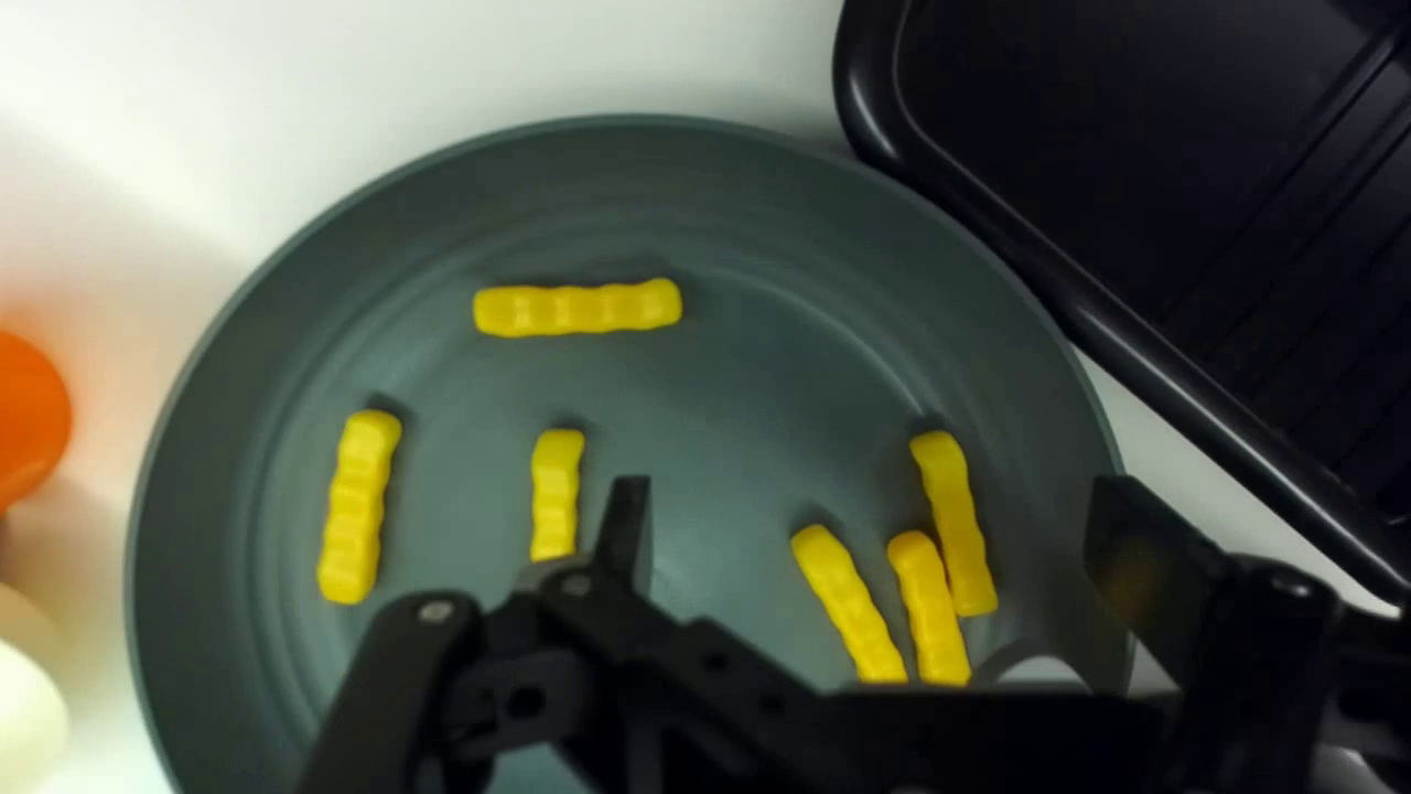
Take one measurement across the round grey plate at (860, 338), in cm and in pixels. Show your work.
True size ≈ 21.9 cm
Edges: (139, 490), (1082, 376)
Size in the image = sqrt((1082 - 139)^2 + (490 - 376)^2) = 950 px
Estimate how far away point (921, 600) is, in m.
0.221
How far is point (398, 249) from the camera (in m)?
0.195
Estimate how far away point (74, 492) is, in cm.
22.5
